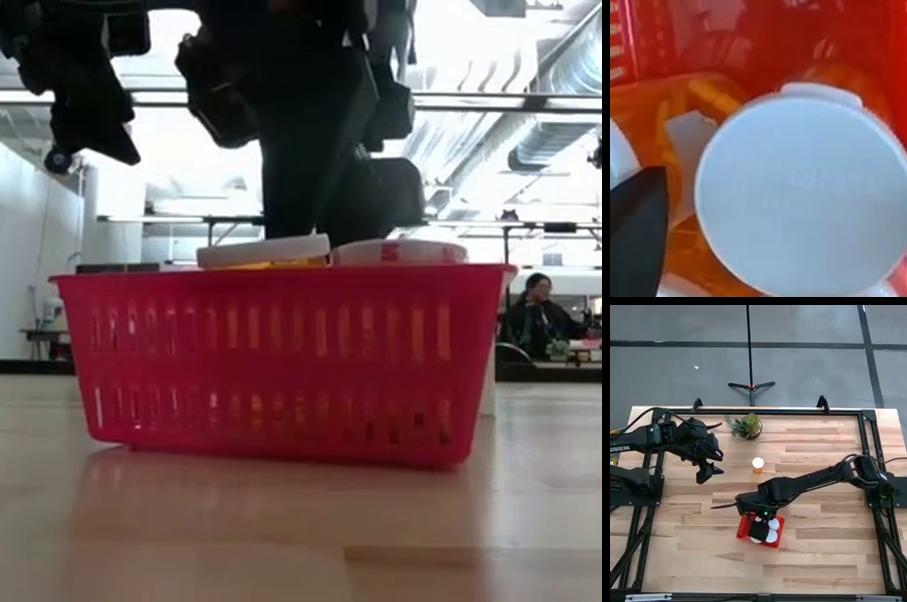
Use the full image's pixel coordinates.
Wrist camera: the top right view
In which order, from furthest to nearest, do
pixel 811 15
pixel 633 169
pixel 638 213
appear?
pixel 811 15 → pixel 633 169 → pixel 638 213

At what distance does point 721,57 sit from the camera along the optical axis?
170mm

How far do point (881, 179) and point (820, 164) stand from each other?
11 mm

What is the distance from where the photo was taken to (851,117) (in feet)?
0.312

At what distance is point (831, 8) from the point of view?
0.512 feet

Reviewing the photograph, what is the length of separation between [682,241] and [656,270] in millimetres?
27

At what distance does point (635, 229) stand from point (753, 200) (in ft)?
0.080

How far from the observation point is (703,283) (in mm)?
123

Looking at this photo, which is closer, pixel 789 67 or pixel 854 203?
pixel 854 203

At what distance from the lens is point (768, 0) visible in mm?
160

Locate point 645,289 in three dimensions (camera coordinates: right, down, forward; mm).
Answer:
(-19, 24, 92)

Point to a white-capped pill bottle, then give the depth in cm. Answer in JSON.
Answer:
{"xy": [807, 190], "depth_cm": 9.8}

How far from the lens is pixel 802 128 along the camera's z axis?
0.097m

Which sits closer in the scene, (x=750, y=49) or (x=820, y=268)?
(x=820, y=268)

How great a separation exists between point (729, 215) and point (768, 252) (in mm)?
10

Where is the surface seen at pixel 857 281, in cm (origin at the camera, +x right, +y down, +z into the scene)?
(1.8, 2.4, 9.9)

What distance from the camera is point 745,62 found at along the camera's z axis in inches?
6.63

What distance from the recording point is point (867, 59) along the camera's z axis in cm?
15.8
